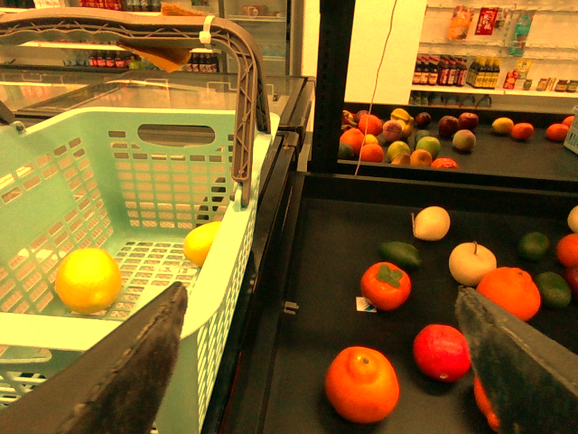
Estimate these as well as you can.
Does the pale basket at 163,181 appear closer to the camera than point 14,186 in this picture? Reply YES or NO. NO
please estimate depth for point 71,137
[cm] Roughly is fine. About 45 centimeters
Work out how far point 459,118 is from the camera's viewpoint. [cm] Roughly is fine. About 152 centimeters
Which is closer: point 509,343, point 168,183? Point 509,343
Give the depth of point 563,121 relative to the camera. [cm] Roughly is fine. About 154 centimeters
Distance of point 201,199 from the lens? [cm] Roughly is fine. About 52 centimeters
